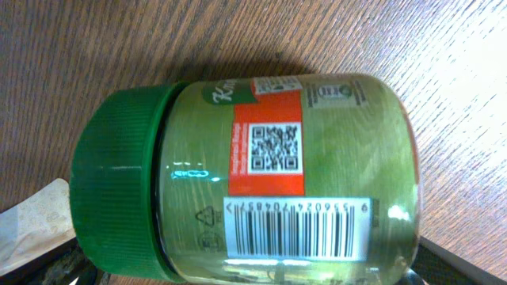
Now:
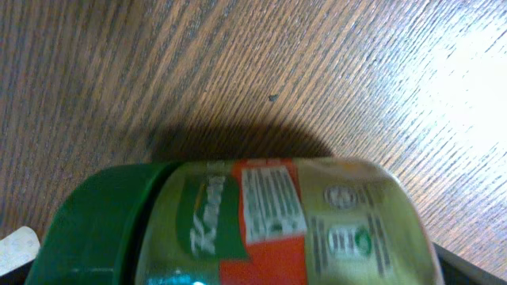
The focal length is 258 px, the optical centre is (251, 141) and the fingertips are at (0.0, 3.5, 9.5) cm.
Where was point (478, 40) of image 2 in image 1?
out of view
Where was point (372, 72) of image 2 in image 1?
[366, 29]
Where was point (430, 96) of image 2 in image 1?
[417, 52]
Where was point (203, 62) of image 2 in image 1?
[219, 22]
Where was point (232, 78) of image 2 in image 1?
[243, 37]
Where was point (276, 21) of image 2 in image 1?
out of view
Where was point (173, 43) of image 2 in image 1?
[192, 6]
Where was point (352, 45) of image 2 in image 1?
[348, 4]
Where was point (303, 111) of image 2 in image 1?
[305, 65]
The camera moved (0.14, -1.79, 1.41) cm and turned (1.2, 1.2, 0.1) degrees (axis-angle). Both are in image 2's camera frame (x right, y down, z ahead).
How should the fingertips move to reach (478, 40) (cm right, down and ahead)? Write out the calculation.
In image 1: out of view, so can't triangulate
Estimated depth ≈ 8.0 cm
Right of the camera = (x − centre x) × depth ÷ focal length = (478 − 251) × 8.0 ÷ 258 = 7.0 cm
Down from the camera = (y − centre y) × depth ÷ focal length = (40 − 141) × 8.0 ÷ 258 = -3.1 cm
Offset = (right, down, depth) − fingertips = (7.0, -3.1, 8.0) − (0.0, 3.5, 9.5) = (7.0, -6.6, -1.5) cm
Would closing now pinch that exact spot? no
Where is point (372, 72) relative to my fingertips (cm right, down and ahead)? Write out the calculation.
In image 1: (366, 29)
Lens distortion: small
Corrected for the turn = (366, 29) rotated by (-1.2, -1.2, -0.1) degrees = (358, 36)
Parallax in y = 36 − 72 = -36 px
Pixels from centre = 36 − 141 = -105 px
Depth = (focal length × move down − pixels from centre × move ahead) ÷ parallax = (258 × (-1.79) − (-105) × 1.41) ÷ (-36) = (-461.82 − (-148.05)) ÷ (-36) = -313.77 ÷ (-36) = 8.7 cm
Right of the camera = (x − centre x) × depth ÷ focal length = (372 − 251) × 8.7 ÷ 258 = 4.1 cm
Down from the camera = (y − centre y) × depth ÷ focal length = (72 − 141) × 8.7 ÷ 258 = -2.3 cm
Offset = (right, down, depth) − fingertips = (4.1, -2.3, 8.7) − (0.0, 3.5, 9.5) = (4.1, -5.8, -0.8) cm
Would closing now pinch that exact spot? no
